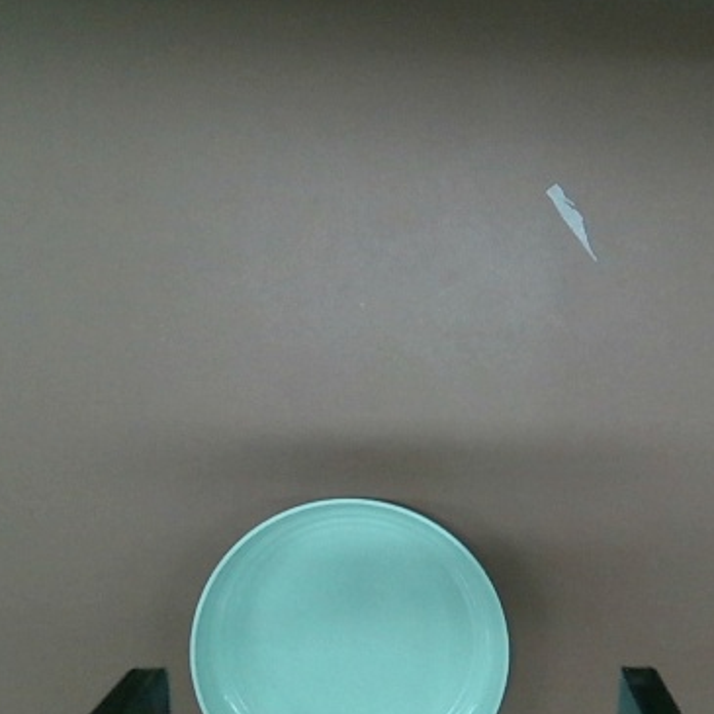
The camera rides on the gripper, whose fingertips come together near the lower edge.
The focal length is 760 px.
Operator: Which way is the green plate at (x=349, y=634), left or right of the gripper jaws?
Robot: left
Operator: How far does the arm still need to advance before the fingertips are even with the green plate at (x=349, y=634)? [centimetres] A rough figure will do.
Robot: 32cm
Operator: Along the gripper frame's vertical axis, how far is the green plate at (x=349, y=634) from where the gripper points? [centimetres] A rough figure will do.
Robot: 12cm down
